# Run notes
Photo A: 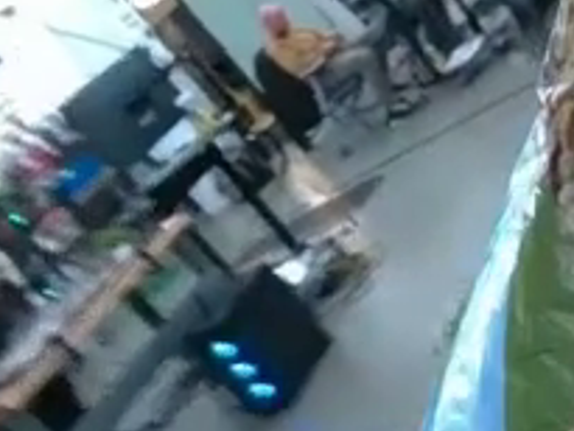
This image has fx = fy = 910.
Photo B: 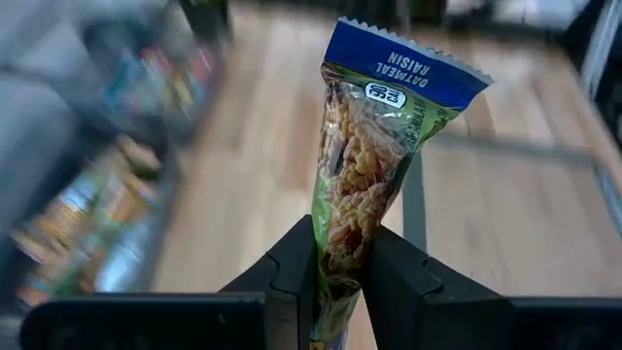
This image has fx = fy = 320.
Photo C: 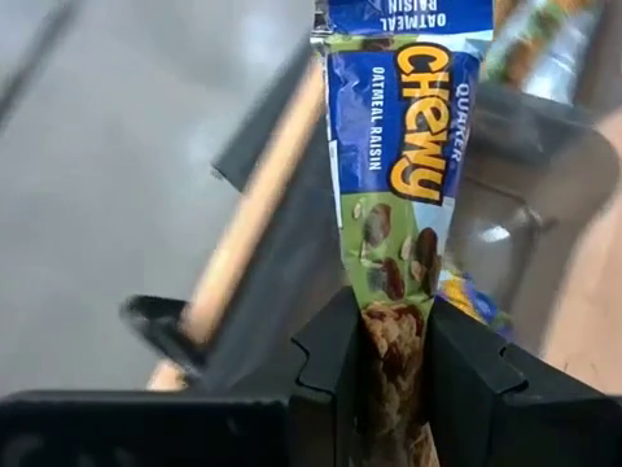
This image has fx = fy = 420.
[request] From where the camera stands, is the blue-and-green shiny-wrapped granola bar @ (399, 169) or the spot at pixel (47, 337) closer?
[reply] blue-and-green shiny-wrapped granola bar @ (399, 169)
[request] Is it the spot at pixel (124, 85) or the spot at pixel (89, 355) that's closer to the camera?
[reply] spot at pixel (89, 355)
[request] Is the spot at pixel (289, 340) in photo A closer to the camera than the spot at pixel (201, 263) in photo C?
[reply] no
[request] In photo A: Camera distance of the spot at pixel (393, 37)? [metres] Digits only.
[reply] 5.0
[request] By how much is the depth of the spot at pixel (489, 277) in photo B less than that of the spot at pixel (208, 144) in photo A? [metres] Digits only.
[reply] 3.9
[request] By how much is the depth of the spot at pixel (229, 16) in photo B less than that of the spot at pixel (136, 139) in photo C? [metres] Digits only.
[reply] 0.9
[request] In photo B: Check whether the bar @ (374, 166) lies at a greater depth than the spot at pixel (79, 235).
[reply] no
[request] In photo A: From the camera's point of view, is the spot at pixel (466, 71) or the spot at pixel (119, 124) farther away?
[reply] spot at pixel (466, 71)
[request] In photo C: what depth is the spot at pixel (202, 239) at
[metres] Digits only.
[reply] 1.3
